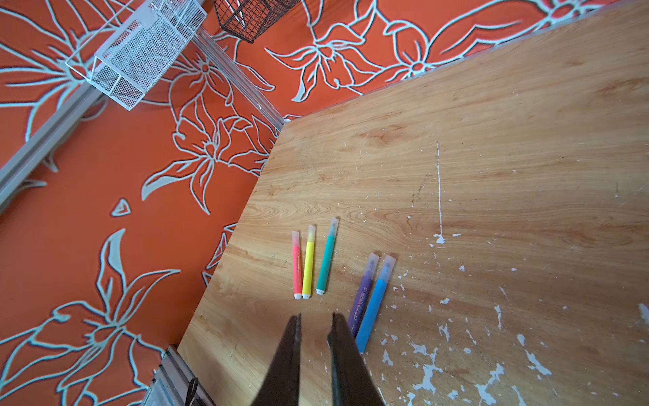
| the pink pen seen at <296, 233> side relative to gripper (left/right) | Left. |
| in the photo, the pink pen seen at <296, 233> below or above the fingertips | Above. |
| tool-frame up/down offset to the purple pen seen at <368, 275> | Down: 17 cm. |
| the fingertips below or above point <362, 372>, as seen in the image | Above. |
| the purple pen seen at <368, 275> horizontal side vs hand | Right. |
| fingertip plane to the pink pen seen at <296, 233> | 35 cm. |
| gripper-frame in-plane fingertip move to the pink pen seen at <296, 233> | Left: 4 cm and down: 20 cm. |
